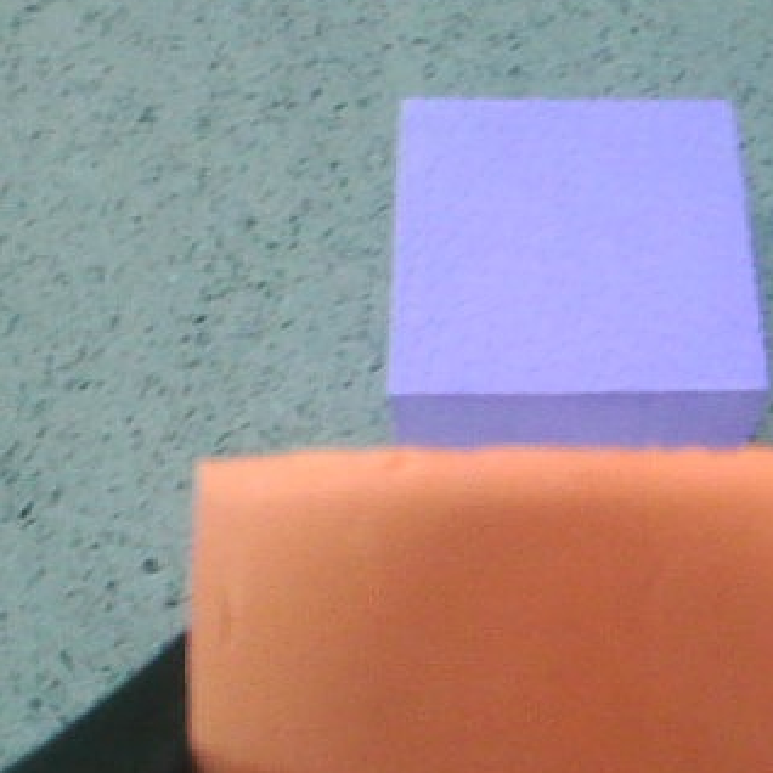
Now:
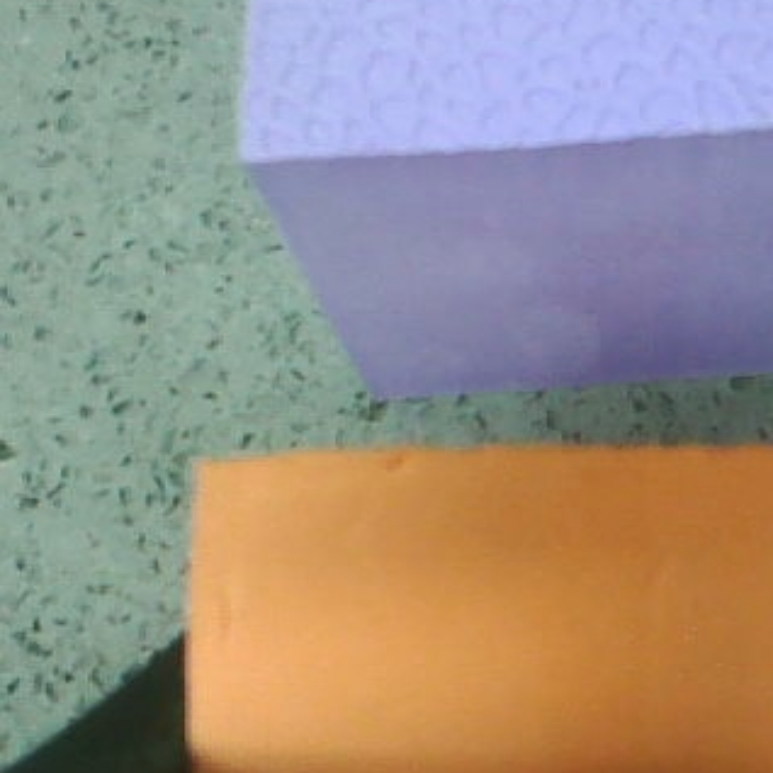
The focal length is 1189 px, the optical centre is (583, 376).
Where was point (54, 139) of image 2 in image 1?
[193, 350]
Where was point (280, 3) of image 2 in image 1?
[410, 302]
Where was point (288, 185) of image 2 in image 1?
[409, 407]
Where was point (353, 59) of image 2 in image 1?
[453, 337]
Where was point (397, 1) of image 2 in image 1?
[478, 305]
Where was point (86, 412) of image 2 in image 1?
hidden
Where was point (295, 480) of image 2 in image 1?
moved
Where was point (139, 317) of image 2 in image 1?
hidden
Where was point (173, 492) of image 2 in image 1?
hidden
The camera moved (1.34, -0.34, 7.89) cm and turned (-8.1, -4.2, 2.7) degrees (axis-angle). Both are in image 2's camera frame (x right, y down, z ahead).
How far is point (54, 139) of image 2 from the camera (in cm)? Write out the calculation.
In image 1: (193, 350)
Lens distortion: small
Corrected for the turn = (193, 350) rotated by (8.1, 4.2, -2.7) degrees = (279, 199)
Disparity in x = 279 − 54 = 225 px
Pixels from centre = 279 − 583 = -304 px
Depth = (focal length × move right − pixels from centre × move ahead) ÷ disparity = (1189 × 1.34 − (-304) × 7.89) ÷ 225 = (1593.26 − (-2398.56)) ÷ 225 = 3991.82 ÷ 225 = 17.7 cm
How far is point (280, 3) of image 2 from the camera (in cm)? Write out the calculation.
In image 1: (410, 302)
Lens distortion: small
Corrected for the turn = (410, 302) rotated by (8.1, 4.2, -2.7) degrees = (489, 138)
Disparity in x = 489 − 280 = 209 px
Pixels from centre = 489 − 583 = -94 px
Depth = (focal length × move right − pixels from centre × move ahead) ÷ disparity = (1189 × 1.34 − (-94) × 7.89) ÷ 209 = (1593.26 − (-741.66)) ÷ 209 = 2334.92 ÷ 209 = 11.2 cm
